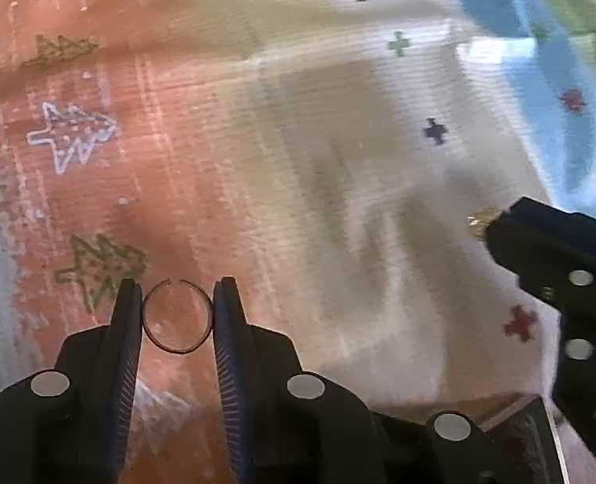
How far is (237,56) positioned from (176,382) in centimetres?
16.1

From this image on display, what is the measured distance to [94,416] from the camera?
0.070 m

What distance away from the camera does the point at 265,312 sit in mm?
210

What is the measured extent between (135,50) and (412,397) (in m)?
0.221

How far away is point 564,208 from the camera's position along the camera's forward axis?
0.905 ft

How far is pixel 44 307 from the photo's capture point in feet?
0.596

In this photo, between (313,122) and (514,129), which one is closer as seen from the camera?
(313,122)

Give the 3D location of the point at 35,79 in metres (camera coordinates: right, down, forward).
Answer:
(-0.126, -0.079, 0.201)

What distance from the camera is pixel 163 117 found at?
8.77 inches

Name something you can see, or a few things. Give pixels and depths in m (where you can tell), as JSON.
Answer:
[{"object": "colourful striped cloth", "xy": [247, 13], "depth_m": 0.251}, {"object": "thin dark bangle", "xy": [178, 318]}]

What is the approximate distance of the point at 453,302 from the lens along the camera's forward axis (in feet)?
0.766

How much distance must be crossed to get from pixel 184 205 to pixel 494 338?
16.8cm

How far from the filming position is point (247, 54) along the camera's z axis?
23.4cm

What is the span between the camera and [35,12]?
8.85 inches

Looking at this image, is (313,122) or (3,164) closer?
(3,164)

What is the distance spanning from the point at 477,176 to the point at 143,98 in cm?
18.4

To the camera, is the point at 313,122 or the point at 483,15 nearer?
the point at 313,122

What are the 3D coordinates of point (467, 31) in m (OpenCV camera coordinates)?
(0.114, -0.126, 0.276)
